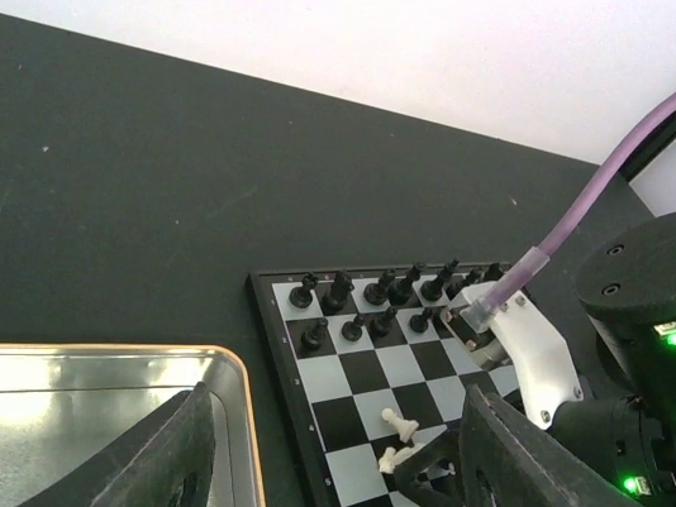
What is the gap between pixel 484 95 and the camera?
0.712 metres

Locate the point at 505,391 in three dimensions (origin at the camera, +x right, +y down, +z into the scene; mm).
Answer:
(132, 109, 392)

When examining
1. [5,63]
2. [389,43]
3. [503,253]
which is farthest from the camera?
[389,43]

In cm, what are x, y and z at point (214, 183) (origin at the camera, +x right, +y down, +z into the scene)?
(-11.0, -6.2, 44.2)

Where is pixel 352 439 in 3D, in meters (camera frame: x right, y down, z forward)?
(0.009, 0.118, 0.316)

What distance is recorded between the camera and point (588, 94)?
0.746m

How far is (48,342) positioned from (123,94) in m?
0.275

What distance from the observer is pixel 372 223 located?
0.490 metres

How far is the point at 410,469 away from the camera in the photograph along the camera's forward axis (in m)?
0.283

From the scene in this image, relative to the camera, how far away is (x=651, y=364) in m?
0.165

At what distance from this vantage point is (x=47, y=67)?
45.7 cm

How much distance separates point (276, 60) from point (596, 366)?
0.496m

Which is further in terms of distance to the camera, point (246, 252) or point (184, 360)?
point (246, 252)

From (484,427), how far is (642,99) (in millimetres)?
875

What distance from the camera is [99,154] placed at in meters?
0.412

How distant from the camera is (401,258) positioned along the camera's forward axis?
47.2cm

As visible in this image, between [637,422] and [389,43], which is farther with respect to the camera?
[389,43]

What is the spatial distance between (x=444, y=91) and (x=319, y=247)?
0.376 metres

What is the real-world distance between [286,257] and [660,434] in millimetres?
289

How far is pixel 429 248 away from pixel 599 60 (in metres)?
0.441

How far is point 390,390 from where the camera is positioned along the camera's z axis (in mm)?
351

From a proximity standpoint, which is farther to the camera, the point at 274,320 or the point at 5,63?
the point at 5,63

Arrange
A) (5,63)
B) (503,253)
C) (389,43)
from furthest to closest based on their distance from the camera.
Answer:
(389,43)
(503,253)
(5,63)
